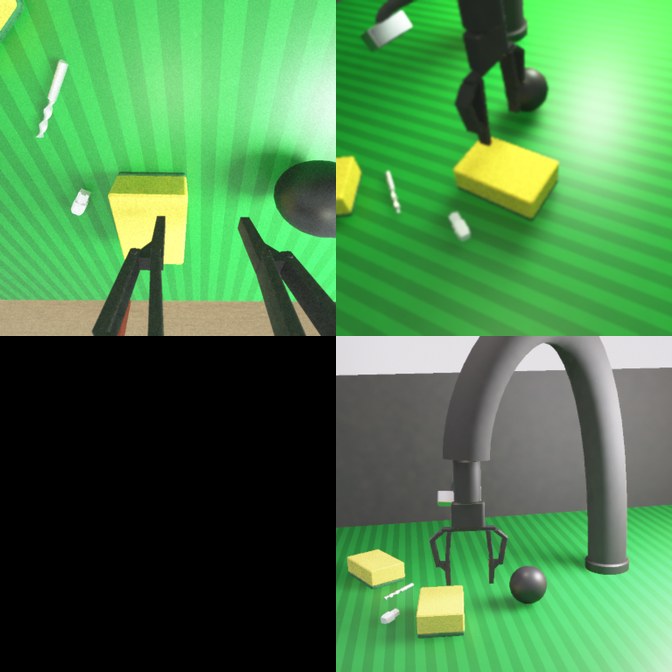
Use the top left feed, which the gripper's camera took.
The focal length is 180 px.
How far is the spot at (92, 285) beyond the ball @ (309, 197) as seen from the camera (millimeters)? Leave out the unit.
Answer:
205
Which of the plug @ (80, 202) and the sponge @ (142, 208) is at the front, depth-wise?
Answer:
sponge
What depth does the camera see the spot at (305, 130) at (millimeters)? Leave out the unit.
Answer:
158
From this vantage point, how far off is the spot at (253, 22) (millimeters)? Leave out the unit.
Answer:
119
